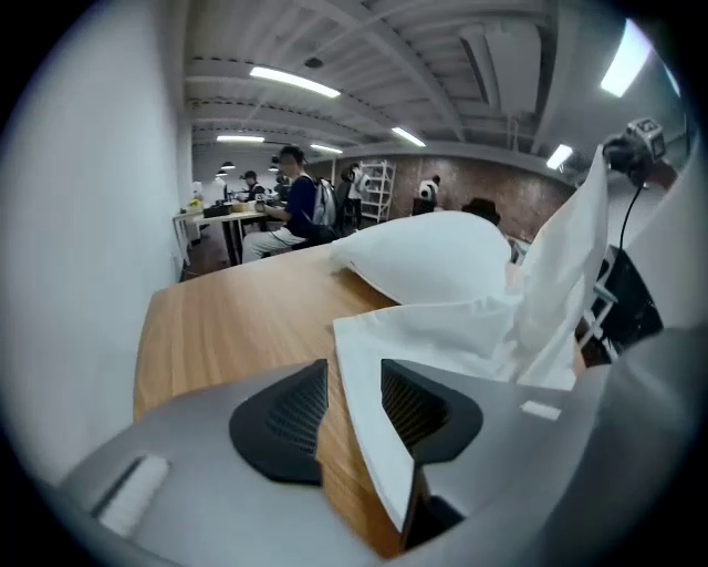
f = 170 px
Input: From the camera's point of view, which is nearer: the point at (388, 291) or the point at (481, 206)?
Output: the point at (388, 291)
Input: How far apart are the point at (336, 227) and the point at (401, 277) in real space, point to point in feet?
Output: 4.9 ft
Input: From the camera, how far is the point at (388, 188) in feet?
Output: 17.5 ft
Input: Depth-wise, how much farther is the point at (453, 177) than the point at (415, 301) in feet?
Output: 12.0 ft
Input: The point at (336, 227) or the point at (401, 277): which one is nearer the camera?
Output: the point at (401, 277)
